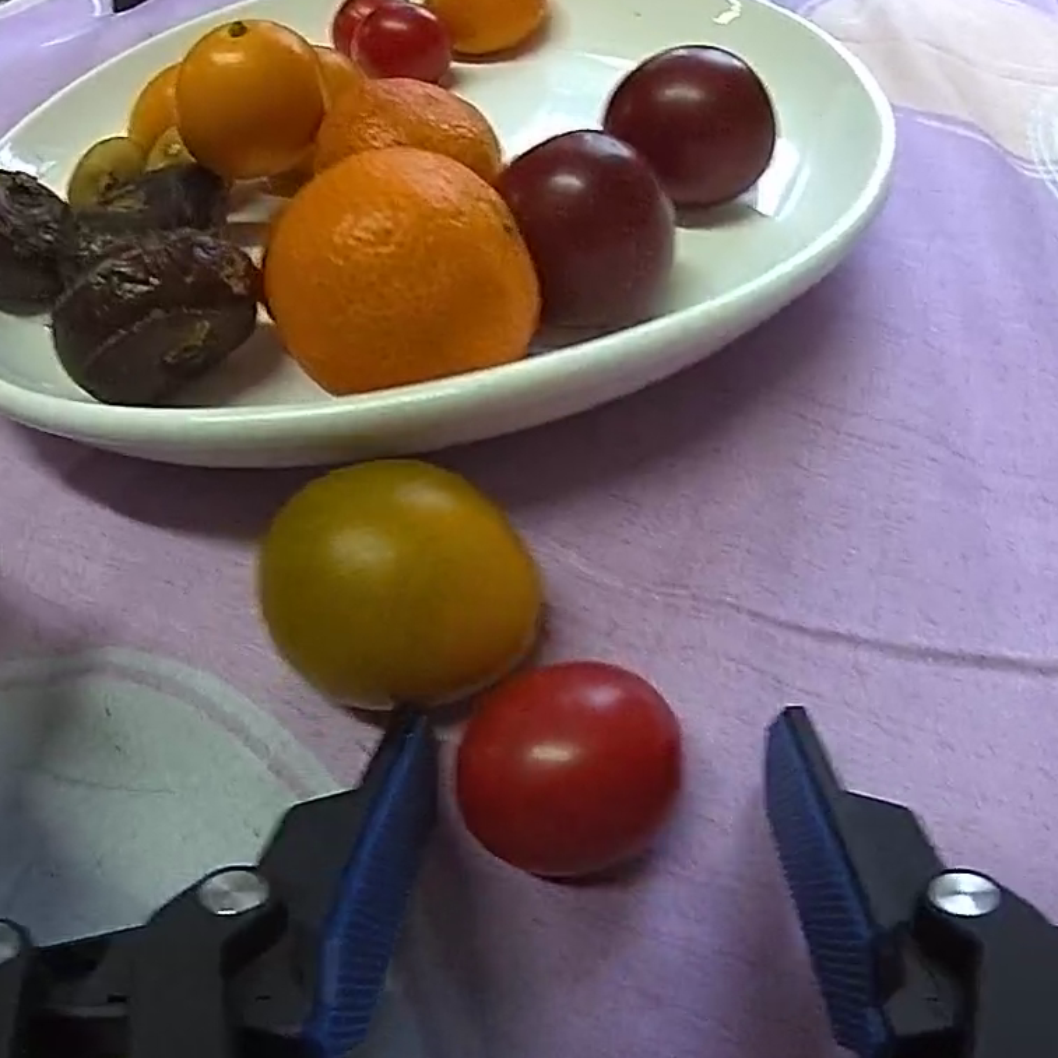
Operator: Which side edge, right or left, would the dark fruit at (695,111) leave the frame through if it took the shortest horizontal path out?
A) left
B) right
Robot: B) right
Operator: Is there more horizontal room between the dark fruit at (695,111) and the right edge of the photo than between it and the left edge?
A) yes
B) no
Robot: B) no
